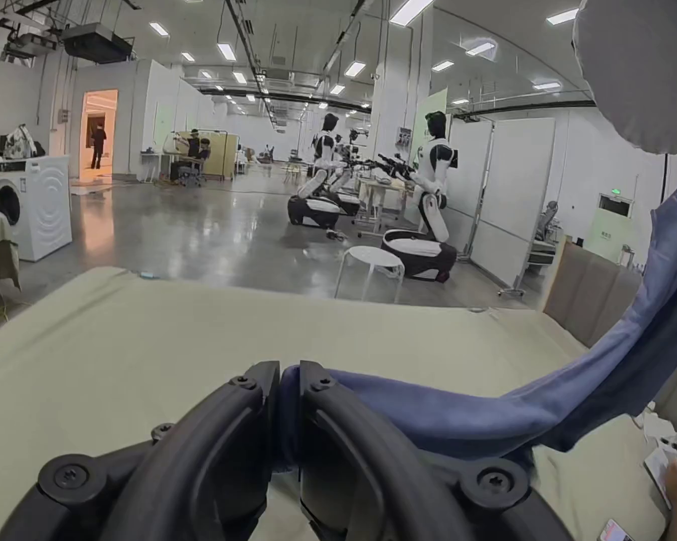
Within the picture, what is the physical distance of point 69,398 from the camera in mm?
340

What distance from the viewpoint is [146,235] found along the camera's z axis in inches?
100.99

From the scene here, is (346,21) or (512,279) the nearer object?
(512,279)

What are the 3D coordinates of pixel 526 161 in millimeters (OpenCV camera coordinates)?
(2011, -1055, 2472)

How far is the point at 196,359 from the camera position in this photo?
1.891ft

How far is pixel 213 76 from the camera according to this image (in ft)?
19.93

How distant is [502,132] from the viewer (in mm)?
2793

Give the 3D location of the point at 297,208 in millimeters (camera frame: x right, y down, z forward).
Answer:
(-539, -834, 3747)

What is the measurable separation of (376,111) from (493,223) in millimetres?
3958

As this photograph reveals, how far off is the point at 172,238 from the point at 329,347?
8.648 feet

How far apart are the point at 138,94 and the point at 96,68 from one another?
1.59m

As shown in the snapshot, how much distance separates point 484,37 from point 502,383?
877.4 centimetres

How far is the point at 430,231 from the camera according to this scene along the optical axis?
108.29 inches

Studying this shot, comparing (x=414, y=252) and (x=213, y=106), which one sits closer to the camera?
(x=414, y=252)

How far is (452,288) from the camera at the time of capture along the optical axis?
8.670 ft

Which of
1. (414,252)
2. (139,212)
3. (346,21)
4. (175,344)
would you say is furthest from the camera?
(346,21)

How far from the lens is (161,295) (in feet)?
2.55

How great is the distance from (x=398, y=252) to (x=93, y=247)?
9.329ft

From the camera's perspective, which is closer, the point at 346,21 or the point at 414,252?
the point at 414,252

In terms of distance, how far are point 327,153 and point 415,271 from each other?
1.97 metres

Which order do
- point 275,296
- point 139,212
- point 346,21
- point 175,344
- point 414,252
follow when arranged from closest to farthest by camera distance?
point 175,344 → point 275,296 → point 414,252 → point 139,212 → point 346,21

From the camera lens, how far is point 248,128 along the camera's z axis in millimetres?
6742

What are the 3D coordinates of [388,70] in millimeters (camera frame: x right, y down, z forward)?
(1248, -4202, 5099)
